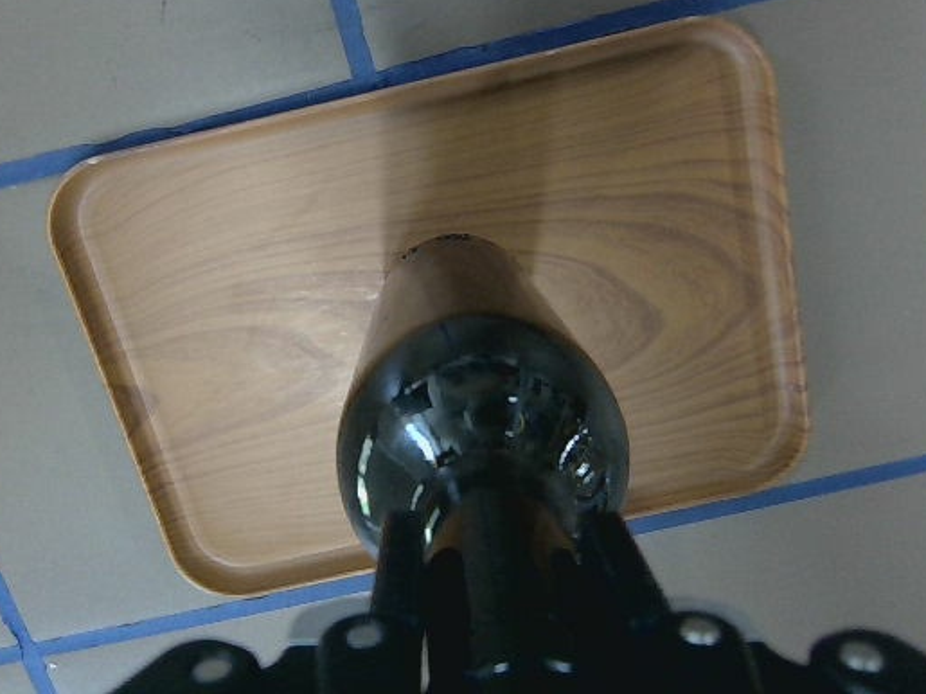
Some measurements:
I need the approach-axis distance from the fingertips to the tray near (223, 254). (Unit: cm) Roughly 21.3 cm.
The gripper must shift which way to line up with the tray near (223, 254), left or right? Left.
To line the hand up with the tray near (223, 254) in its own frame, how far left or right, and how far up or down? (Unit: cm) 10.9 cm left, 3.9 cm up.
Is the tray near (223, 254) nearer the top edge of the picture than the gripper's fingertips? Yes.
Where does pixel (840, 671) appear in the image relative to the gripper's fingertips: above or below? Below.
